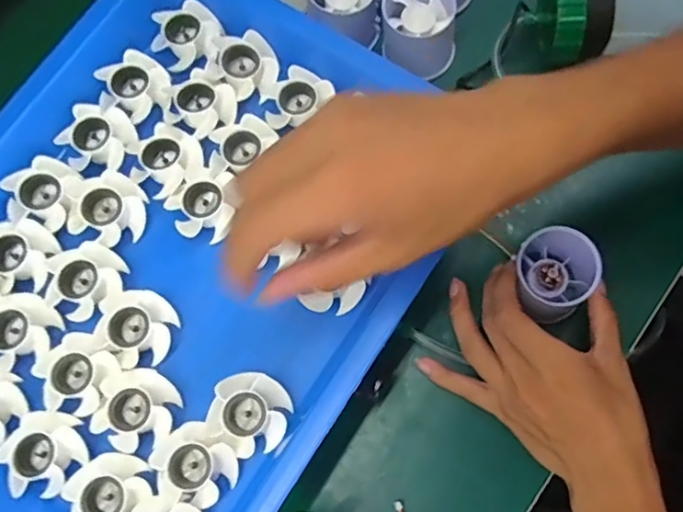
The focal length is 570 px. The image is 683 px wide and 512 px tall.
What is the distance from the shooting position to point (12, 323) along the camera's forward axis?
1.138ft

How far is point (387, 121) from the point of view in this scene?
223mm

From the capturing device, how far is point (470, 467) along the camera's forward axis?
359 millimetres

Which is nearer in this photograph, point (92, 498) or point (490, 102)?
point (490, 102)

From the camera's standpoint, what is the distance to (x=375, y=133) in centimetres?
21.8

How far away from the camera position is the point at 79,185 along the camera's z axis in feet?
1.168

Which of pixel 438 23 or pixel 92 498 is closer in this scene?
pixel 92 498

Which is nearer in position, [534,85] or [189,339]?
[534,85]

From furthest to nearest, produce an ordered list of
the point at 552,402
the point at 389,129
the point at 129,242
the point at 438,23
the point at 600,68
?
1. the point at 438,23
2. the point at 129,242
3. the point at 552,402
4. the point at 600,68
5. the point at 389,129

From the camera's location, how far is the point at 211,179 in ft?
1.139

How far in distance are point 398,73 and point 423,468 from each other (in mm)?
249

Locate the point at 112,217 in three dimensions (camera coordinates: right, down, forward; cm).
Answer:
(-13.4, -2.2, 36.0)

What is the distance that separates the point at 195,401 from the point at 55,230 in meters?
0.135

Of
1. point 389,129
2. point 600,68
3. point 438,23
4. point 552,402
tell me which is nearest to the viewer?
point 389,129

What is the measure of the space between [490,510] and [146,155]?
30.8 centimetres

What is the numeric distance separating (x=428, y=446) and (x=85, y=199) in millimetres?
260

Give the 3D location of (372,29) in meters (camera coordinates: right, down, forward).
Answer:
(0.025, -0.162, 0.418)

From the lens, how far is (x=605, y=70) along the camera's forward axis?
0.247m

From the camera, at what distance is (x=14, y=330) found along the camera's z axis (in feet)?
1.139

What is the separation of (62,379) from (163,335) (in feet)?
0.194

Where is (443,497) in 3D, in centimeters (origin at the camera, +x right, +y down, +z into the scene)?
(6.7, 15.8, 35.7)

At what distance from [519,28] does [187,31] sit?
9.14 inches

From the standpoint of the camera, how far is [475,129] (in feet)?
0.752
